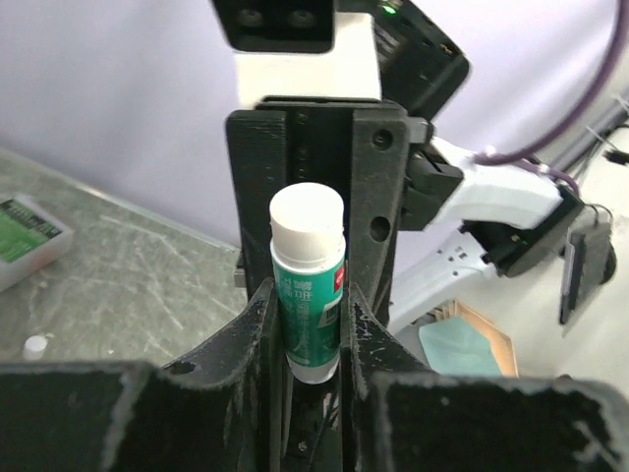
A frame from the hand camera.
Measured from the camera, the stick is eleven centimetres away.
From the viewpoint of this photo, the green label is forty-nine centimetres away.
